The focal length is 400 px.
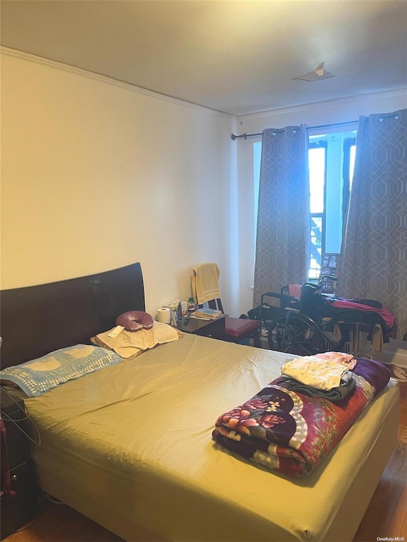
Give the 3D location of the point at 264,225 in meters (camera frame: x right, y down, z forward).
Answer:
(0.65, -0.49, 4.32)

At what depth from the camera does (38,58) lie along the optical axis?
2559mm

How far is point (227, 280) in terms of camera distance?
460cm

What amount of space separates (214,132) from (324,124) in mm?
1106

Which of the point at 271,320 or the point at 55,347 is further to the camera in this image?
the point at 271,320

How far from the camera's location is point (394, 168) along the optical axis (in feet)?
11.7

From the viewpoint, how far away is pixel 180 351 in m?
2.92

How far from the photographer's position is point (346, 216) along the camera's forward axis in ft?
12.9

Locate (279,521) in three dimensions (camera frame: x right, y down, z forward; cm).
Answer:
(26, 85, 137)

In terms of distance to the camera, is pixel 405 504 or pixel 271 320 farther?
pixel 271 320

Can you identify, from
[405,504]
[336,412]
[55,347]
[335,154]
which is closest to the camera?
[336,412]

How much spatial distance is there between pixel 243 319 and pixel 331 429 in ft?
7.76

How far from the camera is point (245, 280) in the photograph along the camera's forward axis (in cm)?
481

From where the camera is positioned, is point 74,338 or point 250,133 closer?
point 74,338

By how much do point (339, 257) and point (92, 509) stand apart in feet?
9.89

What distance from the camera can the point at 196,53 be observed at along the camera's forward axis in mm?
2562

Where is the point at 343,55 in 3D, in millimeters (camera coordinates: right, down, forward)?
(925, -1422, 2664)

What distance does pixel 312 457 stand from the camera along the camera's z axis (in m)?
1.52

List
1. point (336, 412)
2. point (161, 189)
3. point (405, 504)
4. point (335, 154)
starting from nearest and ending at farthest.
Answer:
point (336, 412)
point (405, 504)
point (161, 189)
point (335, 154)

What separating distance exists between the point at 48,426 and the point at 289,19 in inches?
96.4

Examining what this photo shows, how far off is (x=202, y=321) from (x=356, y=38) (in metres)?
2.37

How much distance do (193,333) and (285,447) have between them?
1856mm

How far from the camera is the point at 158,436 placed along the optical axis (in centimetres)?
185
